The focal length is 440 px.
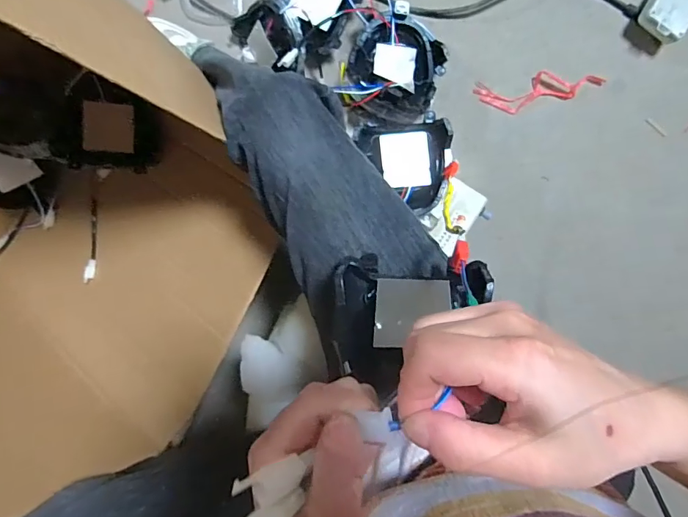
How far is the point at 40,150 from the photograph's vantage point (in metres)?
0.647

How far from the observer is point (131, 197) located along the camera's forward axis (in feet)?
2.394

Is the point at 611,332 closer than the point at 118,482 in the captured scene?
No

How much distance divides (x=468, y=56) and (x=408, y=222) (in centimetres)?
47.9

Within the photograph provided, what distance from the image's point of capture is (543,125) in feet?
2.502

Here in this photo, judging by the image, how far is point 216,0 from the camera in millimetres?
743

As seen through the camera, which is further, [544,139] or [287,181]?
[544,139]

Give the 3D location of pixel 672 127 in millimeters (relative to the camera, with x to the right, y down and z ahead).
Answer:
(610, -243, 757)

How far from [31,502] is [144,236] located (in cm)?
36.8

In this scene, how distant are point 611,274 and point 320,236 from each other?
697 mm

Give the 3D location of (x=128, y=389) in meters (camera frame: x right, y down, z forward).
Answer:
(-0.314, 0.189, 0.693)

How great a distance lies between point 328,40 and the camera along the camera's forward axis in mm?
707

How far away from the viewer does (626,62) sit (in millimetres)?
734

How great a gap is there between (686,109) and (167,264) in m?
0.953

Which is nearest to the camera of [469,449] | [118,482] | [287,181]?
[469,449]

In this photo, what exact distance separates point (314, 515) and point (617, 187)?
0.849 meters

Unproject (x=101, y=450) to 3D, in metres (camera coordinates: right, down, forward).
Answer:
(-0.315, 0.248, 0.626)

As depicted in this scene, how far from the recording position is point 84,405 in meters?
0.670

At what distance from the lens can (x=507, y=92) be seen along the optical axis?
2.496ft

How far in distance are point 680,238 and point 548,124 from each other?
1.209 feet

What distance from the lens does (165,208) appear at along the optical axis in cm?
71.5

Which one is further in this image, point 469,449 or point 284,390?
point 284,390

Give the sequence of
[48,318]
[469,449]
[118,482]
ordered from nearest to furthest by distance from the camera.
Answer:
[469,449], [118,482], [48,318]
